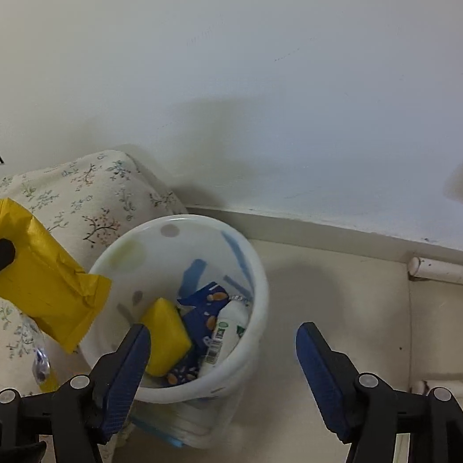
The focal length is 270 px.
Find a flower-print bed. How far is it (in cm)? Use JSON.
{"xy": [81, 195], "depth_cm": 31.3}
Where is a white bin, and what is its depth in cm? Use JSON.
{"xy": [258, 274], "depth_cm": 22.9}
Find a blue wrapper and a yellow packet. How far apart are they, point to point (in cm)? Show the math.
Blue wrapper: at (198, 305), depth ~ 34.4 cm
Yellow packet: at (166, 341), depth ~ 28.3 cm
Difference in the image plane ~ 4.2 cm
Depth difference = 34.4 - 28.3 = 6.1 cm
Straight-line distance = sqrt(difference in the image plane**2 + depth difference**2) = sqrt(4.2**2 + 6.1**2) = 7.4 cm
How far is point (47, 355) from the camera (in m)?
0.203
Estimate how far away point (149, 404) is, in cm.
34.4
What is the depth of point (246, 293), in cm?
32.5
